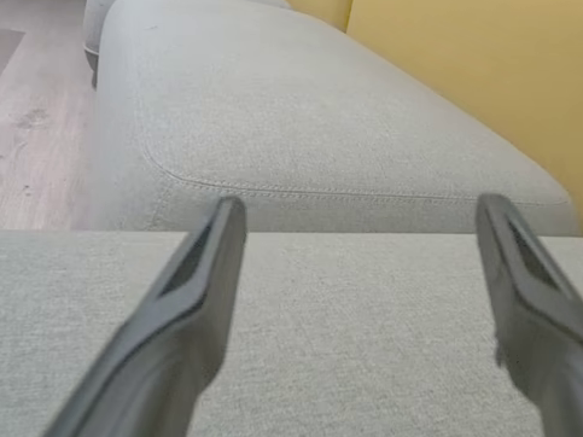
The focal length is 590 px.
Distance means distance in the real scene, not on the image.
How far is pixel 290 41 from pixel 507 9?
382mm

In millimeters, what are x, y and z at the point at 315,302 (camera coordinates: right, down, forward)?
(14, 45, 329)

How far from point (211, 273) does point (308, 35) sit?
3.753 feet

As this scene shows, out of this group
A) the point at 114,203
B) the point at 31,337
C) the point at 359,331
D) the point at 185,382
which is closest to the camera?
the point at 185,382

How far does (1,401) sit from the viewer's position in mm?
235

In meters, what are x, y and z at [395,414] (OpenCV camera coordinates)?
(0.045, 0.084, 0.257)

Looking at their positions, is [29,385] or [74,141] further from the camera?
[74,141]

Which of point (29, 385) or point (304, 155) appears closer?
point (29, 385)

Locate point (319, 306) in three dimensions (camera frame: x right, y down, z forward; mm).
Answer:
(16, 47, 326)

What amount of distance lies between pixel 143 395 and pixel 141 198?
515 mm

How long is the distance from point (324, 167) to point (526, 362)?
0.53 m

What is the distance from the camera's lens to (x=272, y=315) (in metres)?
0.31

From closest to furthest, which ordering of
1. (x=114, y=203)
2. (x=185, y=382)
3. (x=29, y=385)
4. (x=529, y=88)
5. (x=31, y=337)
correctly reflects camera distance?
(x=185, y=382)
(x=29, y=385)
(x=31, y=337)
(x=114, y=203)
(x=529, y=88)

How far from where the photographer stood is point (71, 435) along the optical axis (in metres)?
0.07

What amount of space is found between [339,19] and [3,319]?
1516 mm

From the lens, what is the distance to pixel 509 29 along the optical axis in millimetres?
932

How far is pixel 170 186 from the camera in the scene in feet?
1.84

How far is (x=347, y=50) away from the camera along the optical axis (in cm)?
111.9

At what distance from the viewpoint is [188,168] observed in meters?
0.57

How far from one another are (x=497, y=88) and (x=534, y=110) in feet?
0.35

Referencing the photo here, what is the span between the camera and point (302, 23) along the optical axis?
4.347 feet

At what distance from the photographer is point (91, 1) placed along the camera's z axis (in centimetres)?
165.4
